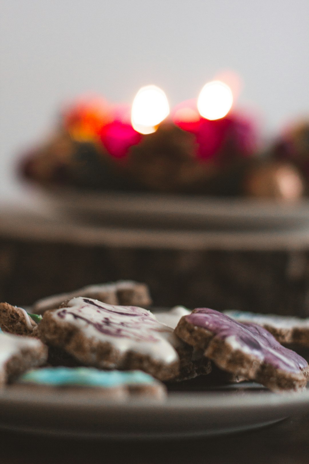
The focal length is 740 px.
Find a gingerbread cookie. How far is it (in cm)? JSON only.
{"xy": [115, 337], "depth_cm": 30.1}
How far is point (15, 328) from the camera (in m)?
0.342
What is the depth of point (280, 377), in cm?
30.4
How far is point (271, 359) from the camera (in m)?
0.308
